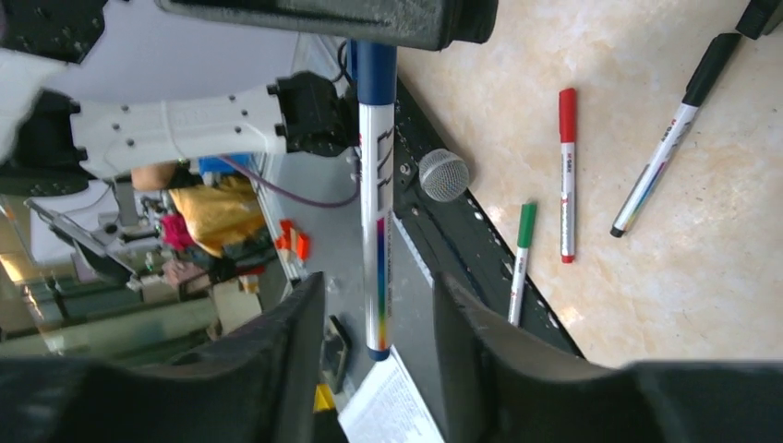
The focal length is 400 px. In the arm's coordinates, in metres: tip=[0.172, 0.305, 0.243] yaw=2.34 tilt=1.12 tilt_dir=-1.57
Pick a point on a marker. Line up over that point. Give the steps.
Marker: at (377, 185)
Spot straight below the gripper: (657, 219)
Offset right in the image ~ 0.018 m, after correcting for the viewing angle (in raw pixels, the point is left of the landing spot)
Offset up in the image ~ 0.037 m
Image right, in the arm's axes = (cos(yaw), sin(yaw)) = (cos(2.34), sin(2.34)) = (-0.696, 0.718)
Image up, in the arm's axes = (-sin(yaw), cos(yaw)) = (-0.718, -0.696)
Move = offset right * image right + offset up * image up = 0.018 * (-0.696, 0.718) + 0.037 * (-0.718, -0.696) = (-0.039, -0.013) m
New position = tip + move = (0.172, 0.305) + (-0.039, -0.013) = (0.133, 0.292) m
Distance to move = sqrt((-0.039)**2 + (-0.013)**2) = 0.041 m
Lined up to begin with (within 0.02 m)? 0.041 >= 0.02, so no
